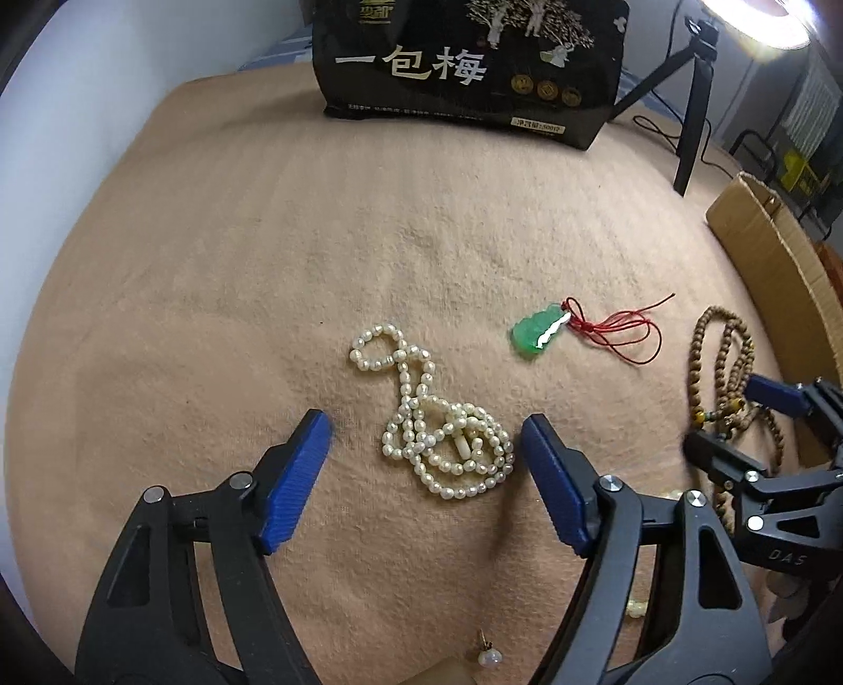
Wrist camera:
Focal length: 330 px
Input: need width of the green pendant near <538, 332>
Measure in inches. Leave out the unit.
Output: 0.6
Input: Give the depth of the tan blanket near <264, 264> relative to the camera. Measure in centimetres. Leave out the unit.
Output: 14.4
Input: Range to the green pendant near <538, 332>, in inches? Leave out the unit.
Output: 5.3
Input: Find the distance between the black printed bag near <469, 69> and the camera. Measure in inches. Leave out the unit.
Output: 7.1
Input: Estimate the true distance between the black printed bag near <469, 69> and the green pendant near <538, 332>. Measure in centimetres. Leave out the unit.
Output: 20.0
